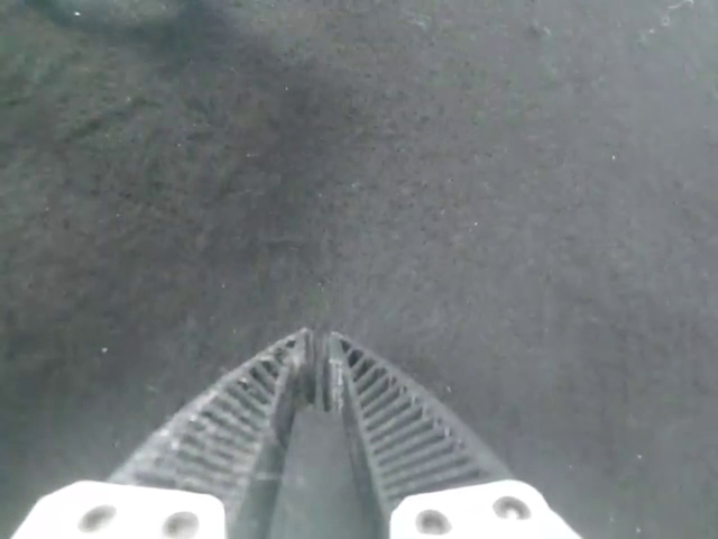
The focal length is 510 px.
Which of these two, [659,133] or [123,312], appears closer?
[123,312]

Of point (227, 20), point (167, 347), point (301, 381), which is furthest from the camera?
point (227, 20)

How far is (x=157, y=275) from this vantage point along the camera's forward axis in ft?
0.563

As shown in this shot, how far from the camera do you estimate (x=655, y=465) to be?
0.172 meters

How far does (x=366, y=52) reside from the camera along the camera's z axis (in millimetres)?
213

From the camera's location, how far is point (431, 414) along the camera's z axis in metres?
0.098

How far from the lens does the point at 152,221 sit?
177 mm

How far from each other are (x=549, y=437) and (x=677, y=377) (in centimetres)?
5.5

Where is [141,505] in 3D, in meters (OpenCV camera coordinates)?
(-0.030, 0.035, 0.074)

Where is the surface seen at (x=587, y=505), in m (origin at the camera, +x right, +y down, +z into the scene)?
(0.076, 0.078, 0.165)

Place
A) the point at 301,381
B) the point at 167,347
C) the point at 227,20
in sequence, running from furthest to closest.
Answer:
the point at 227,20
the point at 167,347
the point at 301,381

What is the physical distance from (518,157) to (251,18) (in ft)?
0.405

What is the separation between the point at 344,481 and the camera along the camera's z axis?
14.2 centimetres

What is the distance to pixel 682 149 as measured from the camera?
217 millimetres

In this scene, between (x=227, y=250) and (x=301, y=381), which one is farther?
(x=227, y=250)

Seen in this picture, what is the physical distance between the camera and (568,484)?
166 mm

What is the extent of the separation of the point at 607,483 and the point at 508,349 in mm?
52

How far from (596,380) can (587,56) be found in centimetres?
14.2

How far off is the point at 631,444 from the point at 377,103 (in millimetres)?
155

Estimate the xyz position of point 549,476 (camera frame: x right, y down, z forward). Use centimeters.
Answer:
(6.4, 6.9, 16.6)

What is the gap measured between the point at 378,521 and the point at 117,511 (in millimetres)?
39

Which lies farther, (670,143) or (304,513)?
(670,143)

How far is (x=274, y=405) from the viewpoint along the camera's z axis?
0.328ft
